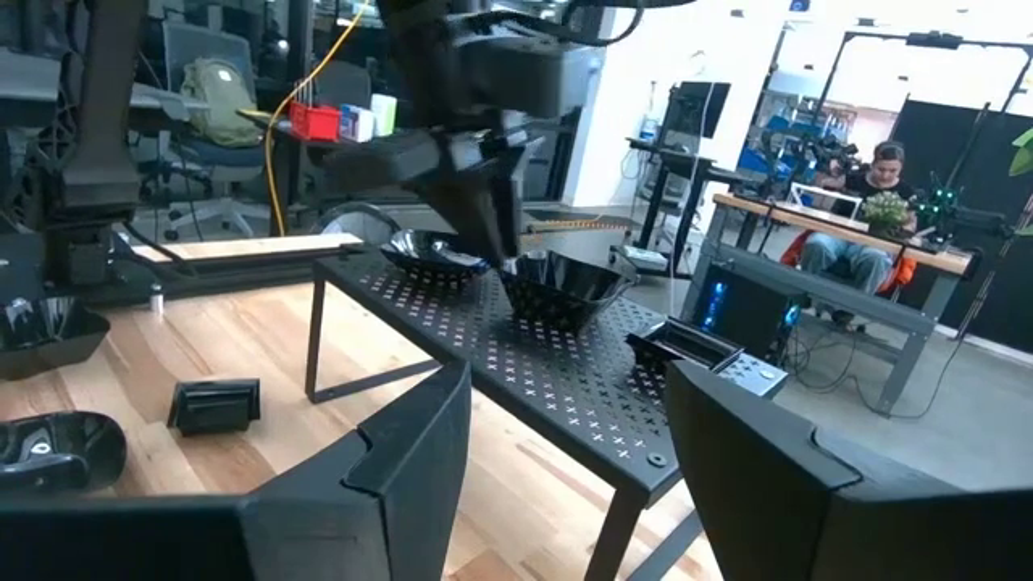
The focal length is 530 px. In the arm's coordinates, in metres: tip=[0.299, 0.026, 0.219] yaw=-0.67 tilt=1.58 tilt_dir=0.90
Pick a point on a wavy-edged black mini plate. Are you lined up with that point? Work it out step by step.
Wavy-edged black mini plate: at (431, 255)
Where the gripper would land if lowered vertically: below the picture
Error right in the picture ≈ -0.078 m
Error up in the picture ≈ 0.318 m
Picture right, in the arm's axes = (cos(yaw), sin(yaw)) = (cos(-0.67), sin(-0.67)) = (0.784, -0.621)
Picture up, in the arm's axes = (-sin(yaw), cos(yaw)) = (0.621, 0.784)
Move = error right × picture right + error up × picture up = -0.078 × (0.784, -0.621) + 0.318 × (0.621, 0.784) = (0.136, 0.298) m
Target = tip + move = (0.299, 0.026) + (0.136, 0.298) = (0.435, 0.324) m
Length of the move = √(0.136² + 0.298²) = 0.328 m
Lined up (within 0.02 m)? 0.328 ≥ 0.02, so no
